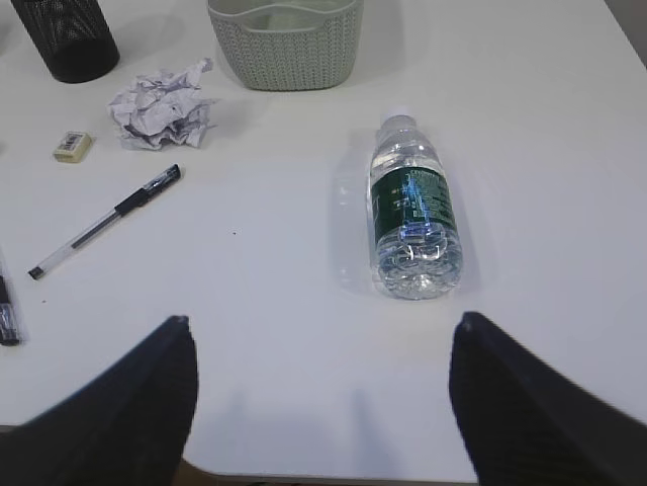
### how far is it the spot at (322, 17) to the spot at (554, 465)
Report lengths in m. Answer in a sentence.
Going straight from the spot at (322, 17) to the spot at (554, 465) covers 0.444 metres.

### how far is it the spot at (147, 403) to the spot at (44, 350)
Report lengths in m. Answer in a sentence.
Going straight from the spot at (147, 403) to the spot at (44, 350) covers 0.329 metres.

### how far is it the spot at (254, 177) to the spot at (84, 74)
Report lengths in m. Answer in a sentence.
Going straight from the spot at (254, 177) to the spot at (84, 74) covers 0.259 metres.

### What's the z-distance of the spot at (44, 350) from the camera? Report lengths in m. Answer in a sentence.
The z-distance from the camera to the spot at (44, 350) is 0.364 metres.

